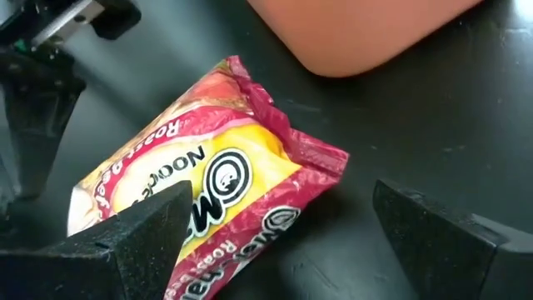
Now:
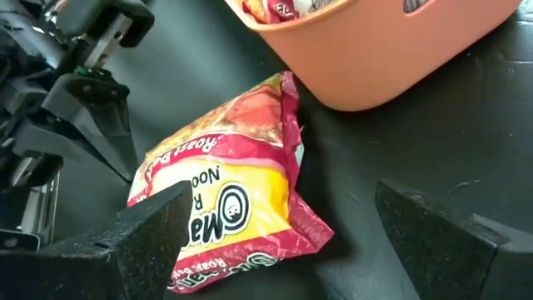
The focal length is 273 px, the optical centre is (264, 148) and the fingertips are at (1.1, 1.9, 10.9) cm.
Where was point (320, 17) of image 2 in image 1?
out of view
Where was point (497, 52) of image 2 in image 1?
[490, 21]
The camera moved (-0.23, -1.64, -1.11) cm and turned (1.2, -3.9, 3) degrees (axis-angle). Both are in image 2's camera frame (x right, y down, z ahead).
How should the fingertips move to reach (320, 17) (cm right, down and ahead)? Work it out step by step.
Same point in image 1: out of view, so can't triangulate
Depth by eye ≈ 9.8 cm
Right of the camera = (x - centre x) × depth / focal length = (320 - 264) × 9.8 / 273 = 2.0 cm
Down from the camera = (y - centre y) × depth / focal length = (17 - 148) × 9.8 / 273 = -4.7 cm
From the fingertips = (right, down, depth) - fingertips = (2.0, -4.7, 9.8) - (1.1, 1.9, 10.9) = (0.9, -6.6, -1.1) cm
Between the fingers? no
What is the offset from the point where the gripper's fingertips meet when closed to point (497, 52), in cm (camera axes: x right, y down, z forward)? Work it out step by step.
Same point in image 1: (490, 21)
Lens distortion: small
With the camera's turn undone = (490, 21) rotated by (-1.2, 3.9, -3) degrees = (513, 8)
Parallax in y = 8 - 52 = -44 px
Pixels from centre = 8 - 148 = -140 px
Depth = (focal length × move down - pixels from centre × move ahead) / parallax = (273 × (-1.64) - (-140) × (-1.11)) / (-44) = (-447.72 - 155.4) / (-44) = -603.12 / (-44) = 13.7 cm
Right of the camera = (x - centre x) × depth / focal length = (497 - 264) × 13.7 / 273 = 11.7 cm
Down from the camera = (y - centre y) × depth / focal length = (52 - 148) × 13.7 / 273 = -4.8 cm
From the fingertips = (right, down, depth) - fingertips = (11.7, -4.8, 13.7) - (1.1, 1.9, 10.9) = (10.6, -6.7, 2.8) cm
Between the fingers? no
